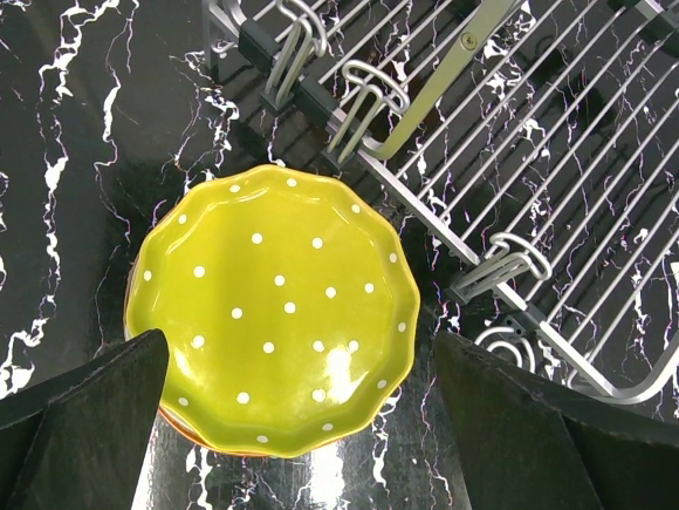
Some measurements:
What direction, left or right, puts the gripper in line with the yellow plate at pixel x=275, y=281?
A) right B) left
B
